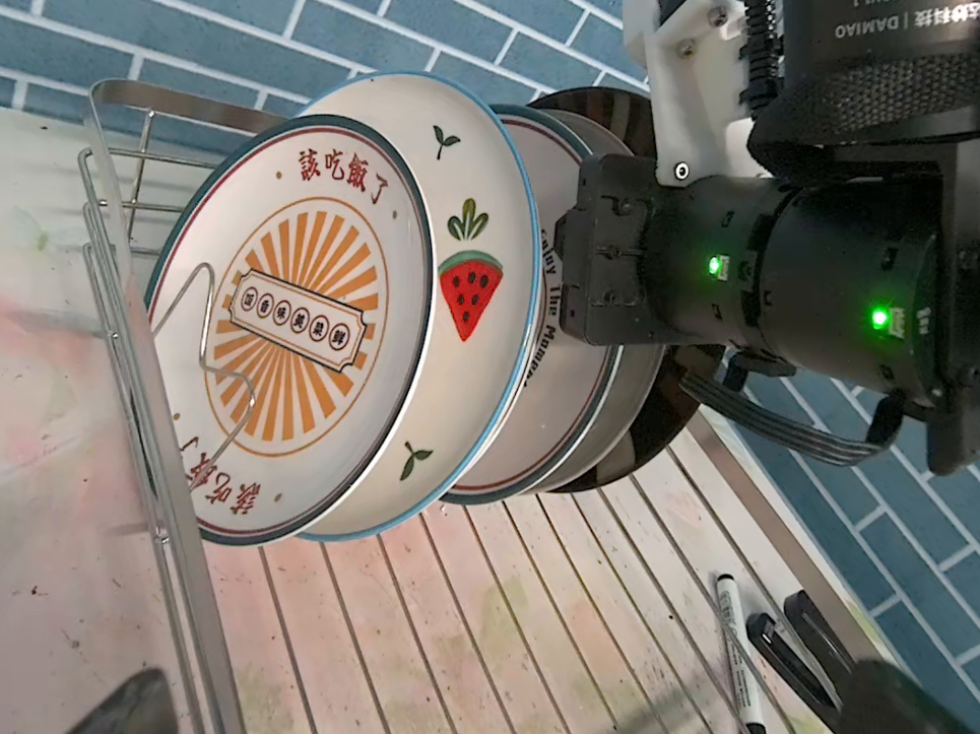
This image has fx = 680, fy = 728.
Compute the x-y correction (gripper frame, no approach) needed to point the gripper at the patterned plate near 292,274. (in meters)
0.098 meters left, 0.047 meters down.
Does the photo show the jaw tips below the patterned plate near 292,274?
Yes.
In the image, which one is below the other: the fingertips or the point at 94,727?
The point at 94,727.
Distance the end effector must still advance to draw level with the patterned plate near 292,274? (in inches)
9.2 inches.
